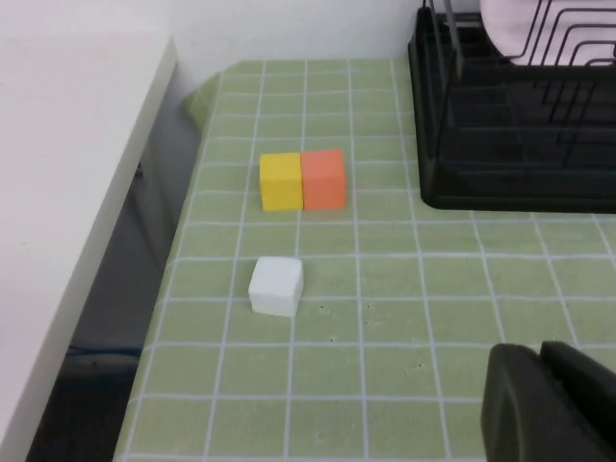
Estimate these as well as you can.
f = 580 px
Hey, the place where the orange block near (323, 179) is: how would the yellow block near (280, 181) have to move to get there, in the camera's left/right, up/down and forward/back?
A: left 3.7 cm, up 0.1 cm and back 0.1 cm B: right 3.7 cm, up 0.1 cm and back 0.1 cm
B
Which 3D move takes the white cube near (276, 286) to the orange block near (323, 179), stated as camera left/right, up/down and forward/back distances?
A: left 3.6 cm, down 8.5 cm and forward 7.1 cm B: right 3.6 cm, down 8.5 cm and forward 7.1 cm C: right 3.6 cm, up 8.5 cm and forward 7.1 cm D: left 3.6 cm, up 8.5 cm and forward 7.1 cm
C
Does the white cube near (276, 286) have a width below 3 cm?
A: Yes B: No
B
